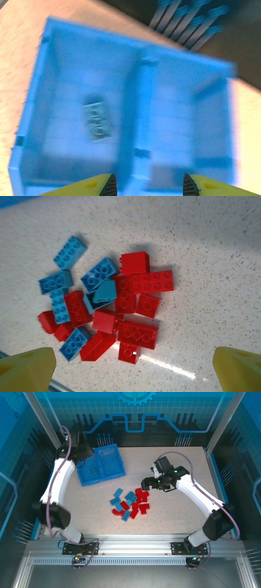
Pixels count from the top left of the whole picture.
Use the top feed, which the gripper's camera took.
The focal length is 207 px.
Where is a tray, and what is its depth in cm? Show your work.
Pixel: (138, 98)
Opposite edges: (24, 104), (235, 158)
Size in the image = sqrt((235 - 24)^2 + (158 - 104)^2) = 218 px
Actual size ≈ 30.4 cm
Depth = focal length * actual size / size in the image = 207 * 30.4 / 218 = 28.9 cm
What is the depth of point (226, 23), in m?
0.395
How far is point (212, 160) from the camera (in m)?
0.359
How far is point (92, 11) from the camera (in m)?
0.438
